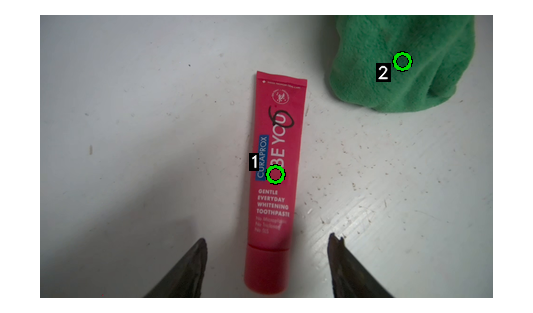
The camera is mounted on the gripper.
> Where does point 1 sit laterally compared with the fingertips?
right: 0.7 cm
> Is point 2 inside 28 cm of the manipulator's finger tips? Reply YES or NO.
YES
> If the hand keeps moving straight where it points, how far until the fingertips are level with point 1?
around 3.2 cm
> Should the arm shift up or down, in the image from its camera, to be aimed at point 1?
up
